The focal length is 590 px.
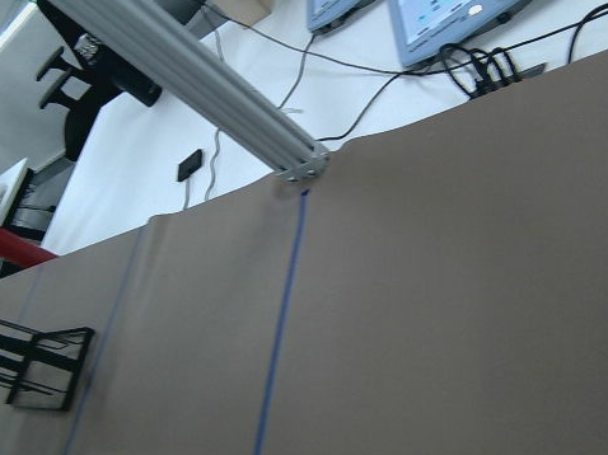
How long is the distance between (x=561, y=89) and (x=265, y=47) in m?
0.823

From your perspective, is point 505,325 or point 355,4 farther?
point 355,4

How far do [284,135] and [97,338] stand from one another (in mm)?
482

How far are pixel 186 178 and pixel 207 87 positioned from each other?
2.039ft

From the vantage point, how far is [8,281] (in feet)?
4.464

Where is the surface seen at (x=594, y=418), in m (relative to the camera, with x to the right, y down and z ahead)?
(0.187, 0.123, 0.375)

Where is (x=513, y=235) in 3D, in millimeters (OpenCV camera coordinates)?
(172, 7, 485)

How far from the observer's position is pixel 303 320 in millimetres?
609

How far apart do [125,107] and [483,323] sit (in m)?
1.461

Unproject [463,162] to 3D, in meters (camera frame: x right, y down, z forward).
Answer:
(0.152, -0.062, 0.562)

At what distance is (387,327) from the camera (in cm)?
52.9

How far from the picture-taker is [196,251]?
0.829 m

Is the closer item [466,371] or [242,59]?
[466,371]

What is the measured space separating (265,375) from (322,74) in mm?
601

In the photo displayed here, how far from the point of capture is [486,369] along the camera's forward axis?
444mm

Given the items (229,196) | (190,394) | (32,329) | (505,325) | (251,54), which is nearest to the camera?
(505,325)

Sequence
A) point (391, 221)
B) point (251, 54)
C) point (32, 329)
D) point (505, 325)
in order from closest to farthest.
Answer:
point (505, 325) → point (391, 221) → point (32, 329) → point (251, 54)

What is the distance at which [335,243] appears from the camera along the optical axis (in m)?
0.632

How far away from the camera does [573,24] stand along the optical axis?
2.211 feet

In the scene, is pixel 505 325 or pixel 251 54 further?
pixel 251 54

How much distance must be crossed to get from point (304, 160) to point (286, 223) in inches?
3.08

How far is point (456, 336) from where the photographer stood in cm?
47.5

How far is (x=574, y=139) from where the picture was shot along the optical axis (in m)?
0.490
